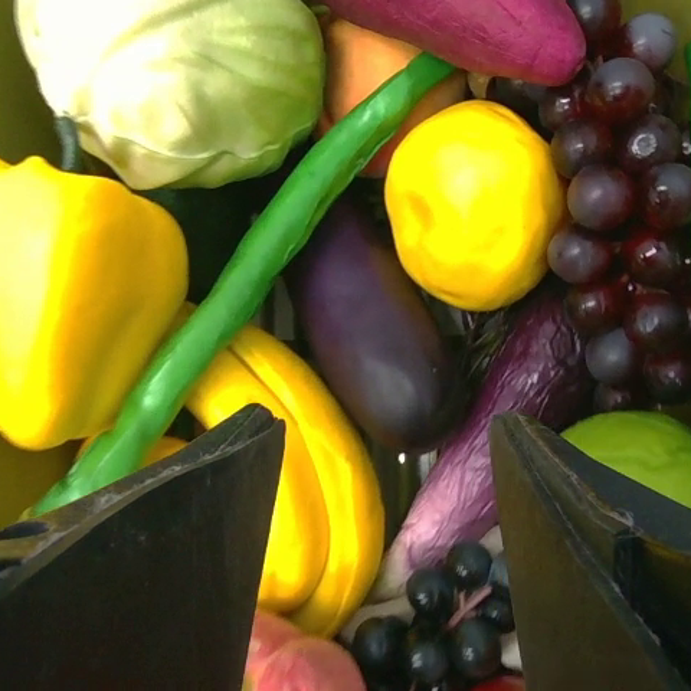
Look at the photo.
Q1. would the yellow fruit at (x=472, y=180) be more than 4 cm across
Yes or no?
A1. Yes.

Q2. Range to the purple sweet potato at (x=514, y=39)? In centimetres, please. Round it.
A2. 19

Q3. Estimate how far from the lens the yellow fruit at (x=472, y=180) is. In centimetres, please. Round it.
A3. 21

